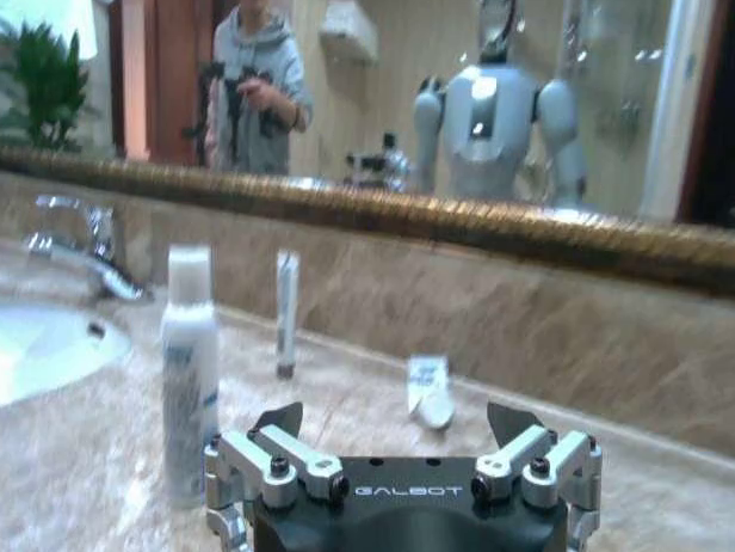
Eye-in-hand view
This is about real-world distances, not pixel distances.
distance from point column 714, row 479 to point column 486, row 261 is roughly 28 centimetres
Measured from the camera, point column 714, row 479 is 37 centimetres away.
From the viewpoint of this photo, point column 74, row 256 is 64 centimetres away.
